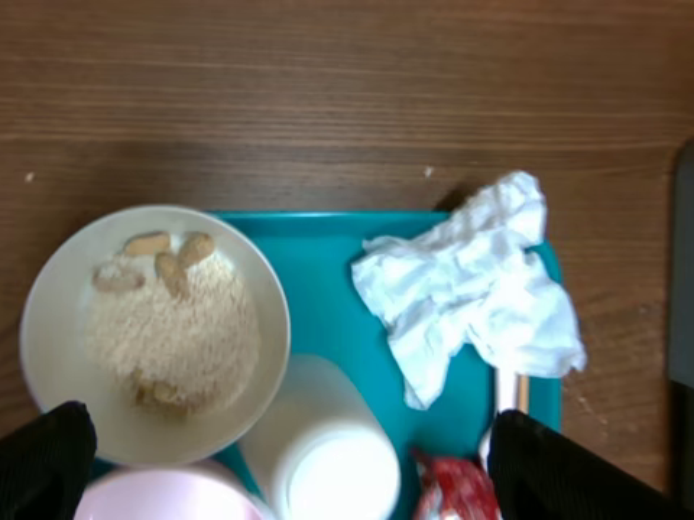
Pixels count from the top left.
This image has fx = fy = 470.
Input: Compared with panning left, does panning the camera right carry more or less chance of the pink bowl at pixel (184, 493) blocking the middle of the view?
Output: less
Input: If the robot turned its wrist camera as little as possible so that the white napkin at pixel (454, 288) ended up dead centre, would it turn right or left?
Output: right
Input: To protect a centred gripper from the pink bowl at pixel (184, 493), on which side should a bumper pad go, left or right?
Output: left
